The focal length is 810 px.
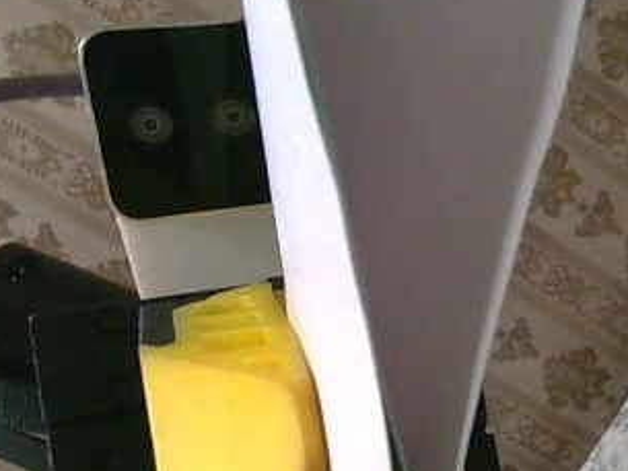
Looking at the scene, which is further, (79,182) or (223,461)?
(79,182)

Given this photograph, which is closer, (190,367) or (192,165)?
(190,367)

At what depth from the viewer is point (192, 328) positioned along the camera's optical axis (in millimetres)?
144

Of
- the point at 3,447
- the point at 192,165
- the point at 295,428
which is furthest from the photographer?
the point at 3,447

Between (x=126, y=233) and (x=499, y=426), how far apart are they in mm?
635

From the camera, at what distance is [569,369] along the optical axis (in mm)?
751

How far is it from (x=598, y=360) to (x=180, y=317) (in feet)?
2.218

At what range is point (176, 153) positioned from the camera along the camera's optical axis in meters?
0.192

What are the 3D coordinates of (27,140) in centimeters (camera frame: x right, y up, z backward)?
(-23.2, 7.5, -71.8)

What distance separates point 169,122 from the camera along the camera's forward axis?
0.627 ft

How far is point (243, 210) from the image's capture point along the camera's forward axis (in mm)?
196

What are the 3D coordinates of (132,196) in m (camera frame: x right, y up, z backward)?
(-0.040, 0.008, -0.192)

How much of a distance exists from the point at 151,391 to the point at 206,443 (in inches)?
0.57

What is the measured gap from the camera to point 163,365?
0.418 feet

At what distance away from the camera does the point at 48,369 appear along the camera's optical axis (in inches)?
7.21

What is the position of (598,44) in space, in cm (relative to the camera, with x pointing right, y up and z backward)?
(25.2, 17.1, -70.9)

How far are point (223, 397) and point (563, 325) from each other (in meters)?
0.678

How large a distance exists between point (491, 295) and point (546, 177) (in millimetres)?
692

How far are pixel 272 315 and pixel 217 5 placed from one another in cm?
59.4

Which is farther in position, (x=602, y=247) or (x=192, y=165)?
(x=602, y=247)

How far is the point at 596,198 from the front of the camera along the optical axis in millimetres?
728

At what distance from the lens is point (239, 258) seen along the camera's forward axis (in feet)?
0.651

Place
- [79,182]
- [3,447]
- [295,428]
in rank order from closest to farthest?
1. [295,428]
2. [3,447]
3. [79,182]
